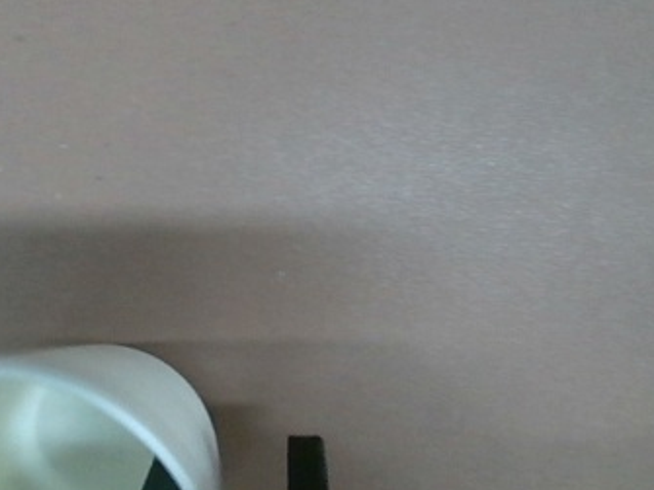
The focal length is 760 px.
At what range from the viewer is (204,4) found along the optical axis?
0.622 feet

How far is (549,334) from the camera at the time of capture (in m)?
0.198

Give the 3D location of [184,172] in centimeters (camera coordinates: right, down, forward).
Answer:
(-3.6, -1.8, 19.0)

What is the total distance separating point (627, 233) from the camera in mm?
200

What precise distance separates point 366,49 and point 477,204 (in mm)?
49

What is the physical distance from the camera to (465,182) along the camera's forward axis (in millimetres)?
196

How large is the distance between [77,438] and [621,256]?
147 mm

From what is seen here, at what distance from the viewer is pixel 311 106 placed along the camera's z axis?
0.192 m

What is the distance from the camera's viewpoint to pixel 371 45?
0.193 meters

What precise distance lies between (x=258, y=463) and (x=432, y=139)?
0.306ft

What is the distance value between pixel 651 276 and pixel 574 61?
0.191ft

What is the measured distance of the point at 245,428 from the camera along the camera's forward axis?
0.631 ft

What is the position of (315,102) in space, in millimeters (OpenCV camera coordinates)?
(-3, -37, 192)

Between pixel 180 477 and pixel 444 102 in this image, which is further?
pixel 444 102

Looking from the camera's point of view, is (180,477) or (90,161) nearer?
(180,477)

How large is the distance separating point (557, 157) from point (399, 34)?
5.1 cm

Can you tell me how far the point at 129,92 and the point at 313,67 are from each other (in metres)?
0.047

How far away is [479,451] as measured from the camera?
19.7cm

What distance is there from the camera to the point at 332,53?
193 millimetres

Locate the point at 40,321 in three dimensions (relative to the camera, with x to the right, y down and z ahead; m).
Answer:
(-0.073, 0.019, 0.187)
